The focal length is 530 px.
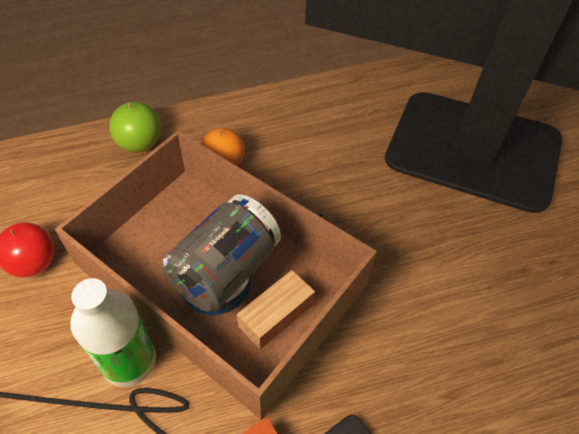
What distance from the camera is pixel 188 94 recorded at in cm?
217.4

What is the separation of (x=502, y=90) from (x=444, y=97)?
177mm

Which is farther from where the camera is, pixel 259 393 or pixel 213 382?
pixel 213 382

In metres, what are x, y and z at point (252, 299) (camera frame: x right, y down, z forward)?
(-0.044, 0.096, 0.616)

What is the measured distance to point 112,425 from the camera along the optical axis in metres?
0.529

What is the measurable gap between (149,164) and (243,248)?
0.665 ft

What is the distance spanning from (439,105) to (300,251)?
0.336 metres

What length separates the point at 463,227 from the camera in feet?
2.259

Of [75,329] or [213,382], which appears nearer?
[75,329]

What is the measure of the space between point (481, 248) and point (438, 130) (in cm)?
19.7

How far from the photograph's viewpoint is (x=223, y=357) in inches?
22.55

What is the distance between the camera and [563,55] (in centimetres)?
61.5

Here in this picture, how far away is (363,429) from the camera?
0.526m

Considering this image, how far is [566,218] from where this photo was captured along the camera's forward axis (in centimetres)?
70.1

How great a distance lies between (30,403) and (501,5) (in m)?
0.667

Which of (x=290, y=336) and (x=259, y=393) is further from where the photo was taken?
(x=290, y=336)

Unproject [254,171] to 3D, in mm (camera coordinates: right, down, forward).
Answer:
(-49, -64, 737)

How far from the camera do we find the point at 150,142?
72.7cm

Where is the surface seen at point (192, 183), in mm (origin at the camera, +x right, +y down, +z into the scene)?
(-134, -46, 717)

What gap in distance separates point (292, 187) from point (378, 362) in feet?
0.856

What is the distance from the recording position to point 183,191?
709 millimetres
